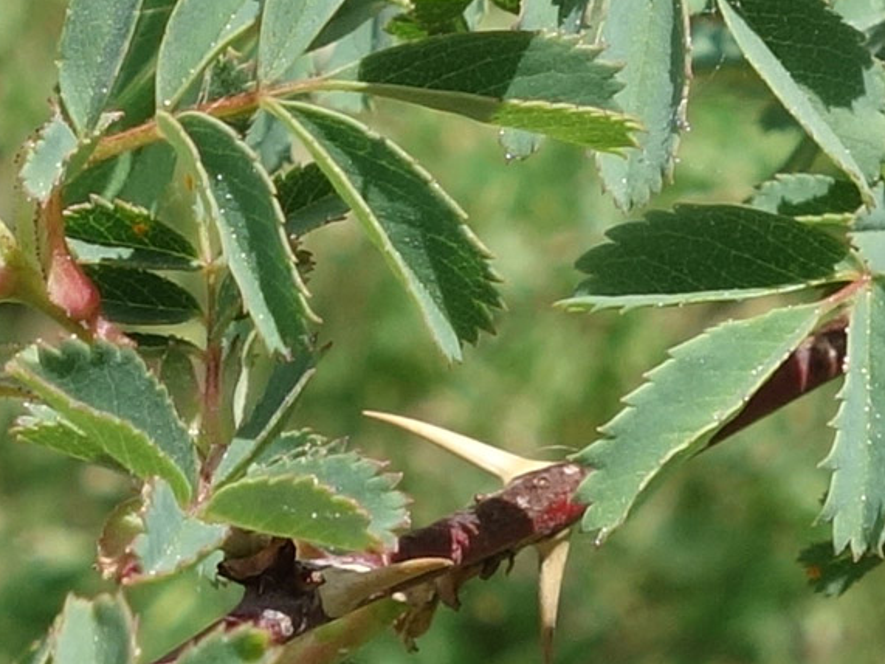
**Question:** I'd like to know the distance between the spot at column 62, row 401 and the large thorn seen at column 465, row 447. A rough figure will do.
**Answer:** 4 centimeters

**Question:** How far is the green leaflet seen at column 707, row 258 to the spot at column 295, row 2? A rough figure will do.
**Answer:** 3 centimeters

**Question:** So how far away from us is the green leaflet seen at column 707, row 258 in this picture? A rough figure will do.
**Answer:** 20 centimeters

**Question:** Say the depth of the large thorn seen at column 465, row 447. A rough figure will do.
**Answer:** 20 centimeters

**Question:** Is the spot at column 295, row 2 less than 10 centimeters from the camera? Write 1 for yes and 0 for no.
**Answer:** 0

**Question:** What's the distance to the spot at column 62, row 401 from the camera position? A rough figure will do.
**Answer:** 17 centimeters

